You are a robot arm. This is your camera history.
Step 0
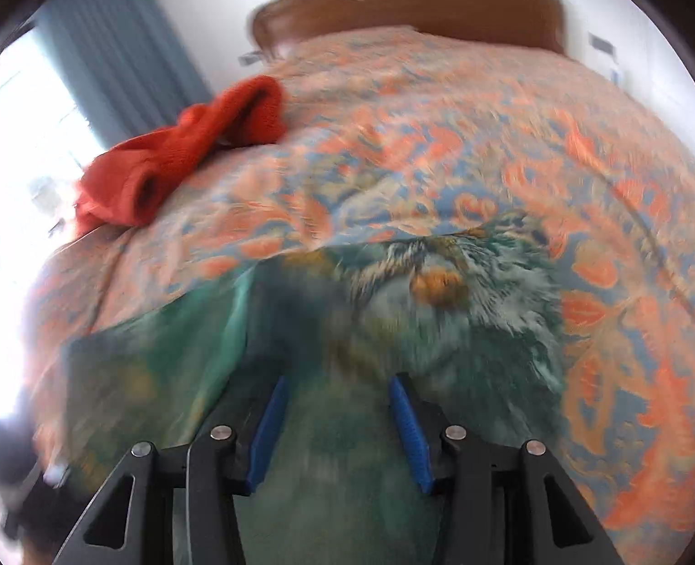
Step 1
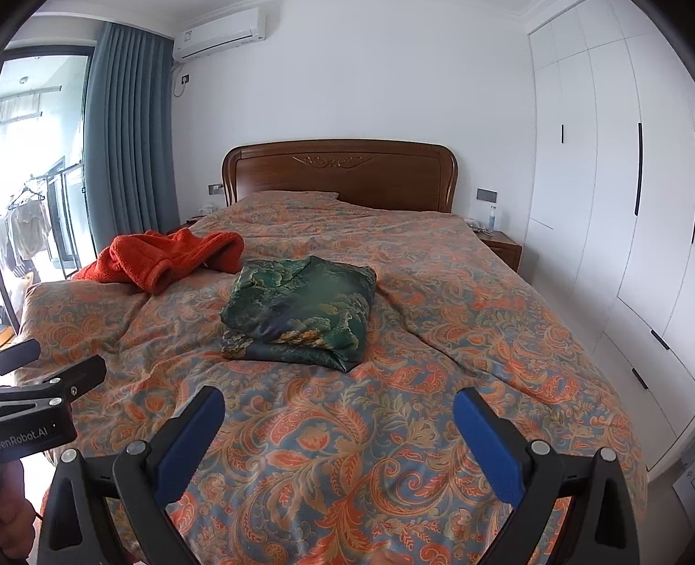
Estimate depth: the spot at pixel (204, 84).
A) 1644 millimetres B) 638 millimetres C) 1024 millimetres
A) 1644 millimetres
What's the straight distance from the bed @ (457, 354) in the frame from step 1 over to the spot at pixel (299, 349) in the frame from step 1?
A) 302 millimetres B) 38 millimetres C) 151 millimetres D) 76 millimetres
A) 302 millimetres
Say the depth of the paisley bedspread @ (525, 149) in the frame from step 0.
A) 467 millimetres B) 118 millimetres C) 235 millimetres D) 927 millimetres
C) 235 millimetres
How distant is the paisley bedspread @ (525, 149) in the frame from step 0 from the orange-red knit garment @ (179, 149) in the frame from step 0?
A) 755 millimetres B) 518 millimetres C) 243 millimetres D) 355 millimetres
B) 518 millimetres
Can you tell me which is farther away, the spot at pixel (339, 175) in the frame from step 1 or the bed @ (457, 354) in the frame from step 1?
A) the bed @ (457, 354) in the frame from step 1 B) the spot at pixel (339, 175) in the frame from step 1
B) the spot at pixel (339, 175) in the frame from step 1
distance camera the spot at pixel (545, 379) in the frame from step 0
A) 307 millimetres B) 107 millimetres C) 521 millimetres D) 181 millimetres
B) 107 millimetres
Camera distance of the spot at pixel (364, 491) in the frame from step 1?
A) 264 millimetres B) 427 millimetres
A) 264 millimetres
